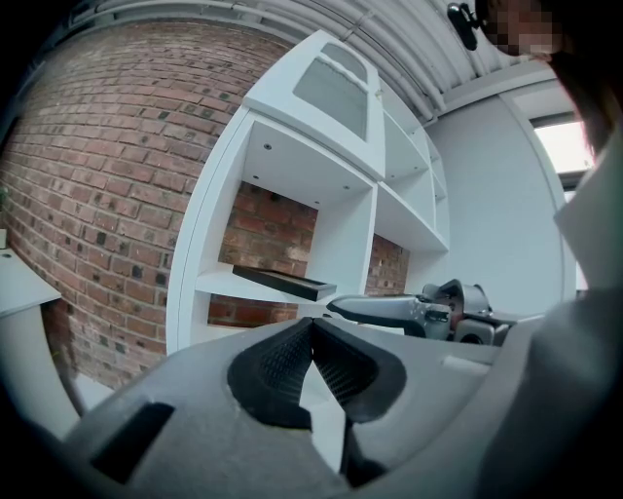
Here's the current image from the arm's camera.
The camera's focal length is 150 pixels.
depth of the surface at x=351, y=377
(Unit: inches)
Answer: 2.5
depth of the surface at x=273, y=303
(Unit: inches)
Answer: 19.0
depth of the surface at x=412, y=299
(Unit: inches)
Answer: 4.4
